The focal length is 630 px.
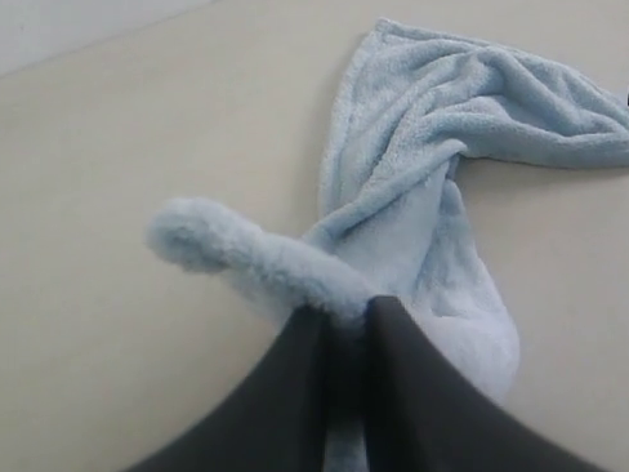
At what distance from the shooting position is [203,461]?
0.067 metres

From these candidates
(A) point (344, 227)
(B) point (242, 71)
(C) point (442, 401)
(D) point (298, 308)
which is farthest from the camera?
(B) point (242, 71)

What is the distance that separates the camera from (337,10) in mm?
745

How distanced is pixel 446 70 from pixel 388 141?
124mm

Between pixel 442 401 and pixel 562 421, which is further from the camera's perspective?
pixel 562 421

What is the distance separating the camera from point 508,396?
415 mm

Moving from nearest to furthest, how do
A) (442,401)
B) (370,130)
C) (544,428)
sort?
(442,401) < (544,428) < (370,130)

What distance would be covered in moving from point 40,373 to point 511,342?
0.322 m

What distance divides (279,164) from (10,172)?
24.1cm

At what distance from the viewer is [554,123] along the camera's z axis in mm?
567

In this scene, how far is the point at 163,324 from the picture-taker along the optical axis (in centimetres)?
47.1

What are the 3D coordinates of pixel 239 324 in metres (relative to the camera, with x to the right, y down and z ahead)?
(-0.054, 0.064, 0.466)

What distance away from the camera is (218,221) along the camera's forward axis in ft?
0.399

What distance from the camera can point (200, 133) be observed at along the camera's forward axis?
607 mm

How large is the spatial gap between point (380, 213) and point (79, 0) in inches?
16.62

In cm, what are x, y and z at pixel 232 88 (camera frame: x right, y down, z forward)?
(-8.4, -15.2, 65.3)

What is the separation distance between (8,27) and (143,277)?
0.344 meters

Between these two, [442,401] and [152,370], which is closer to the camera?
[442,401]

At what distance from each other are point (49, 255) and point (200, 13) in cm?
37.5

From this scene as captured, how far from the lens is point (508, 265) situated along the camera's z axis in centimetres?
48.3

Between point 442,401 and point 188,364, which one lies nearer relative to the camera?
point 442,401

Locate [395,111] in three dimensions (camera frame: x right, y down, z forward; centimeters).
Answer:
(7.7, -11.9, 59.8)

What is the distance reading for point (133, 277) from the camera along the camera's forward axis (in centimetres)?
50.0
